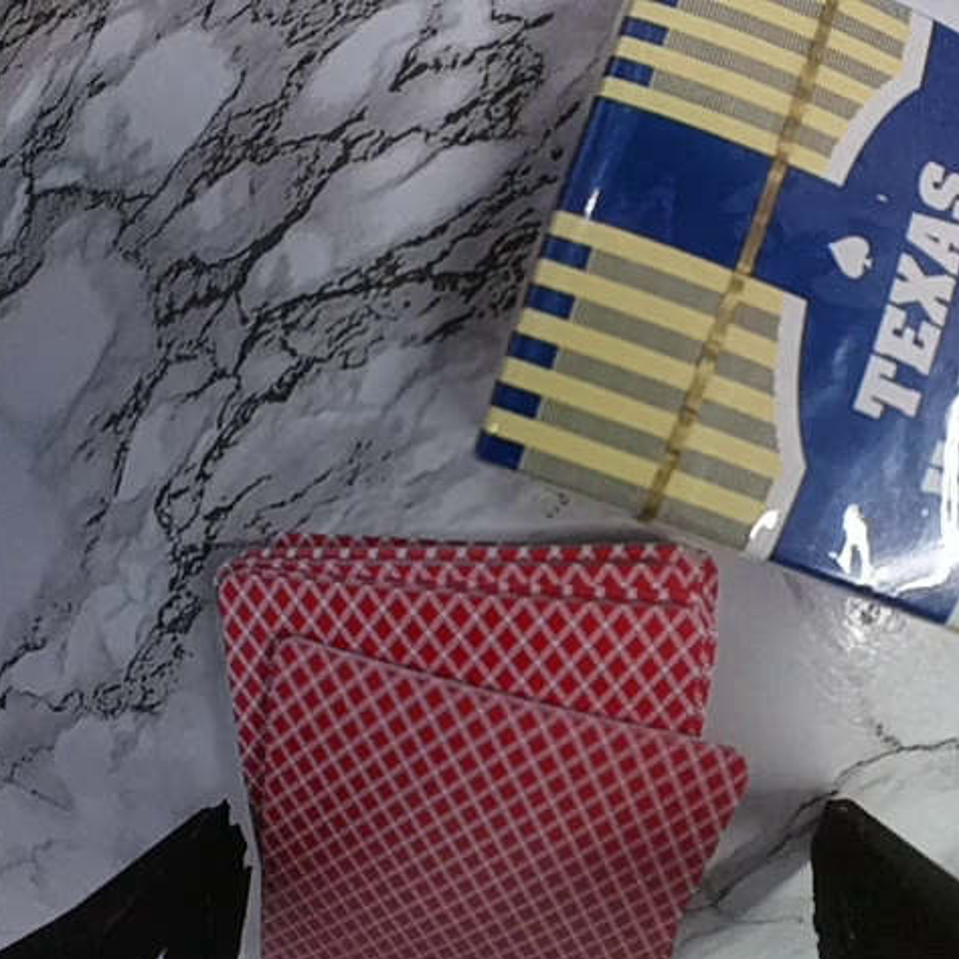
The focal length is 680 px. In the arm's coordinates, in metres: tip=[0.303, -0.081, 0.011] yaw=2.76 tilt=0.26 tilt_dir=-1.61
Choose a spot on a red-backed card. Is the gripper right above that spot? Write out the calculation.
Red-backed card: pixel (456, 828)
Where the gripper would land: (526, 854)
Offset right in the image ≈ -0.011 m
Offset up in the image ≈ 0.005 m
Image right, in the arm's axes = (cos(yaw), sin(yaw)) = (cos(2.76), sin(2.76)) = (-0.928, 0.372)
Image up, in the arm's axes = (-sin(yaw), cos(yaw)) = (-0.372, -0.928)
Move = offset right · image right + offset up · image up = -0.011 · (-0.928, 0.372) + 0.005 · (-0.372, -0.928) = (0.008, -0.009) m
New position = tip + move = (0.303, -0.081) + (0.008, -0.009) = (0.311, -0.090) m
Length of the move = √(0.008² + (-0.009)²) = 0.012 m
Lined up (within 0.02 m)? 0.012 < 0.02, so yes
